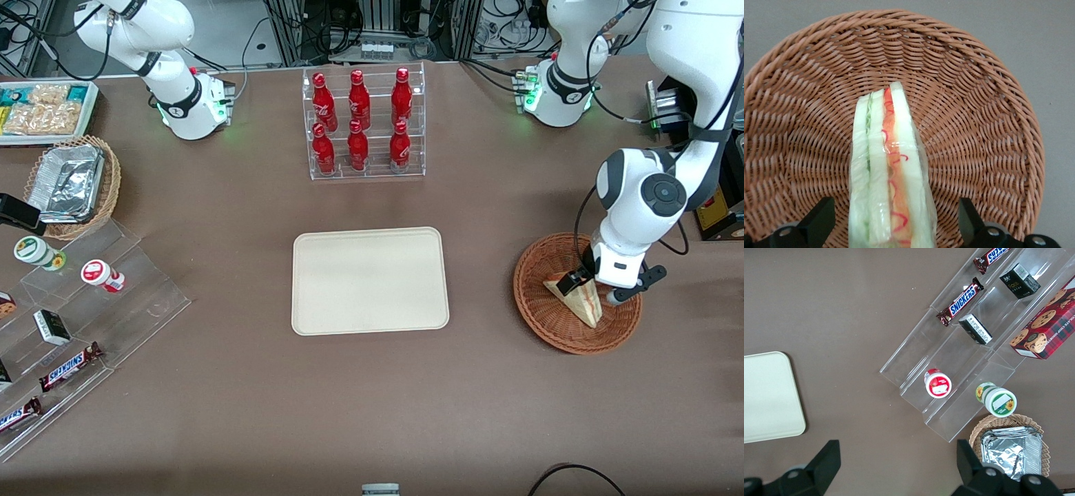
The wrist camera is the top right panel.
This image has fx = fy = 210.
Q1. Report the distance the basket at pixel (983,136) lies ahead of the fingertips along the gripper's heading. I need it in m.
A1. 0.071 m

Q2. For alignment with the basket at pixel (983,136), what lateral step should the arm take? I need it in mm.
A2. right by 88 mm

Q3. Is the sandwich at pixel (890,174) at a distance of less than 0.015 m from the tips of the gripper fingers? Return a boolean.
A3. false

